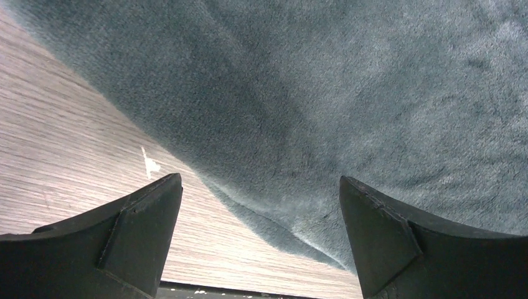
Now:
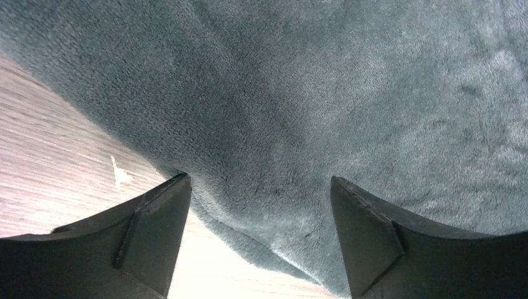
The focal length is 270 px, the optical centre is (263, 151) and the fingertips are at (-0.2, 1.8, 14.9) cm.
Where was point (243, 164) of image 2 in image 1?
[259, 148]
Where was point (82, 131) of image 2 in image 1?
[116, 125]
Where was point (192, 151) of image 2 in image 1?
[204, 133]
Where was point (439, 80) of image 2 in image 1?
[445, 56]
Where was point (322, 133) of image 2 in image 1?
[333, 116]
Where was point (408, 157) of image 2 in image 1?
[420, 134]
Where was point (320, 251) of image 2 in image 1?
[340, 232]
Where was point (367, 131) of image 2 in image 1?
[377, 112]
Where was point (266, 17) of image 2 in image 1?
[271, 10]
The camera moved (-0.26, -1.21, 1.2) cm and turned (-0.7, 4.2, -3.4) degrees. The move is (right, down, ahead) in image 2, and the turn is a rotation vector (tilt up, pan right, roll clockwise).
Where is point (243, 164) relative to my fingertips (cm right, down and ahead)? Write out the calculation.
Same point in image 1: (259, 148)
Lens distortion: small
With the camera's turn undone = (259, 148) rotated by (0.7, -4.2, 3.4) degrees = (239, 144)
Disparity in y = 144 - 164 = -20 px
Pixels from centre = 144 - 151 = -7 px
Depth = (focal length * move down - pixels from centre * move ahead) / disparity = (270 * (-1.21) - (-7) * 1.2) / (-20) = (-326.7 - (-8.4)) / (-20) = -318.3 / (-20) = 15.9 cm
Right of the camera = (x - centre x) * depth / focal length = (243 - 263) * 15.9 / 270 = -1.2 cm
Down from the camera = (y - centre y) * depth / focal length = (164 - 151) * 15.9 / 270 = 0.8 cm
Offset = (right, down, depth) - fingertips = (-1.2, 0.8, 15.9) - (-0.2, 1.8, 14.9) = (-1.0, -1.0, 1.0) cm
Would the fingertips close on that exact spot? maybe
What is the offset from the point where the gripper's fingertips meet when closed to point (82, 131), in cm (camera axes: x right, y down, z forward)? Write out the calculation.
Same point in image 1: (116, 125)
Lens distortion: small
With the camera's turn undone = (116, 125) rotated by (0.7, -4.2, 3.4) degrees = (91, 111)
Disparity in y = 111 - 131 = -20 px
Pixels from centre = 111 - 151 = -40 px
Depth = (focal length * move down - pixels from centre * move ahead) / disparity = (270 * (-1.21) - (-40) * 1.2) / (-20) = (-326.7 - (-48)) / (-20) = -278.7 / (-20) = 13.9 cm
Right of the camera ~ -9.5 cm
Down from the camera ~ -1.0 cm
Offset = (right, down, depth) - fingertips = (-9.5, -1.0, 13.9) - (-0.2, 1.8, 14.9) = (-9.3, -2.8, -1.0) cm
Would the fingertips close on that exact spot? no
